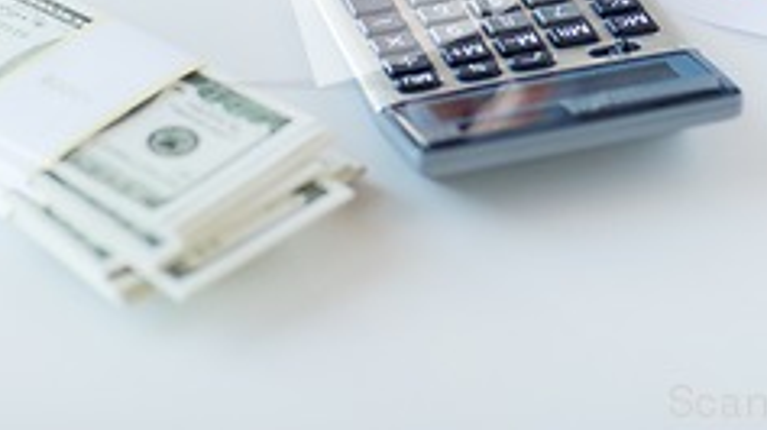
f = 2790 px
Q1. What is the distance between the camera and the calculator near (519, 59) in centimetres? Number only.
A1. 88.1

